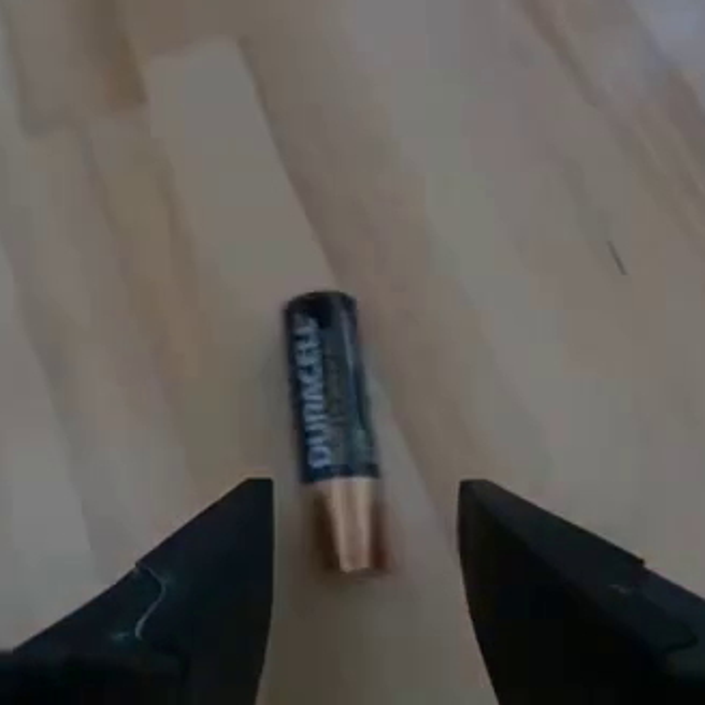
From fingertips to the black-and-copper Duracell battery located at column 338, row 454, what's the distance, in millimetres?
10
